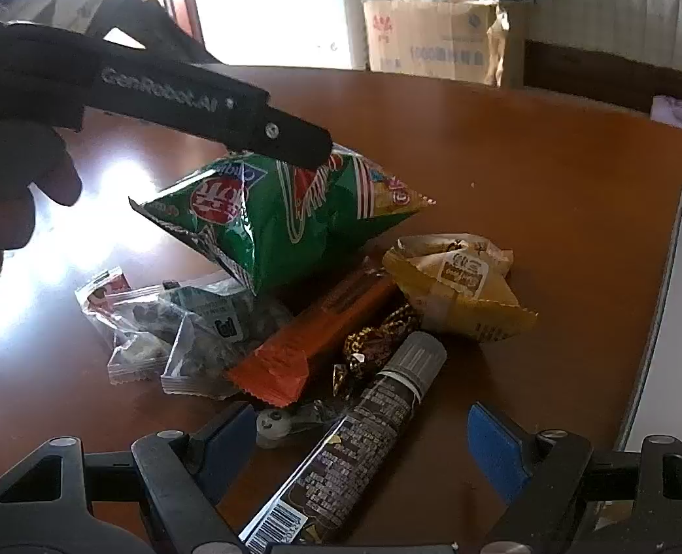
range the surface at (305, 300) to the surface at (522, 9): 1.63 m
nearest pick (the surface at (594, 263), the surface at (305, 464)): the surface at (305, 464)
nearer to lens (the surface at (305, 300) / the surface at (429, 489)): the surface at (429, 489)
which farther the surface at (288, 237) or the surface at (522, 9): the surface at (522, 9)
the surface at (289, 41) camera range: 1.95 m
